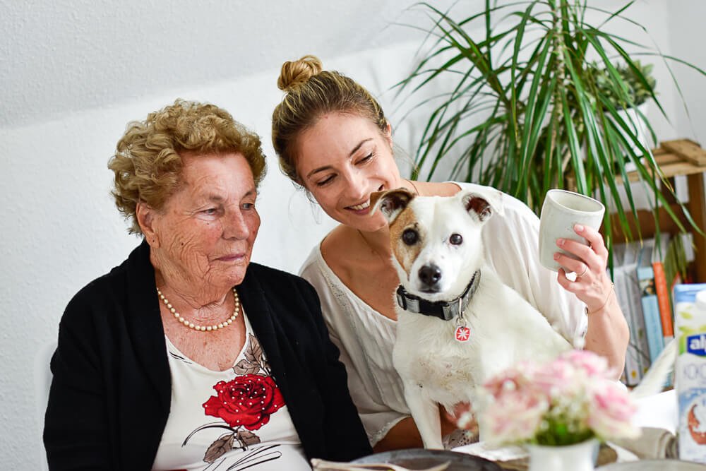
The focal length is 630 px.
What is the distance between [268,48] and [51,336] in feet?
3.80

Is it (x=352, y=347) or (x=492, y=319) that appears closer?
(x=492, y=319)

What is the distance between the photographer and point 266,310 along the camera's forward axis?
1.41 m

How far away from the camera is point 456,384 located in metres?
1.25

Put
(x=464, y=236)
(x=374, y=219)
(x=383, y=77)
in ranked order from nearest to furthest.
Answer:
(x=464, y=236)
(x=374, y=219)
(x=383, y=77)

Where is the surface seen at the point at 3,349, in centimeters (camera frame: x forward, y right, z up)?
(185, -102, -33)

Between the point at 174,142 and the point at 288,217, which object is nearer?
the point at 174,142

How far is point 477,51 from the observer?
2.05 m

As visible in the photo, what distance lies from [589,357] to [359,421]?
86 centimetres

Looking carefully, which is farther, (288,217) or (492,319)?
(288,217)

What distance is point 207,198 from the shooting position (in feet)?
4.35

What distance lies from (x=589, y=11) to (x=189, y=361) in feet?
7.34

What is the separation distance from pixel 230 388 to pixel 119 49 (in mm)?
1036

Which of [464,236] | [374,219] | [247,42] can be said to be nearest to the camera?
[464,236]

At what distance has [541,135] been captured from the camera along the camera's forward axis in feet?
7.52

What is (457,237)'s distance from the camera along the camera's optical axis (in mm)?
1211

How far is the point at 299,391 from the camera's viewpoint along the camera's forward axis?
4.43 ft

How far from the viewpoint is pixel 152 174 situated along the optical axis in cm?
132

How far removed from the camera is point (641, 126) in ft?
7.43

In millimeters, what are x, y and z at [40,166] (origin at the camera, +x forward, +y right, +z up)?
(1827, -906, 201)

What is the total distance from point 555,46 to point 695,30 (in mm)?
947

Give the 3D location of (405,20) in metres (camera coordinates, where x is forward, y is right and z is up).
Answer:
(2.38, 0.20, 0.81)

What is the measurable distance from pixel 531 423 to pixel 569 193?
0.55 m
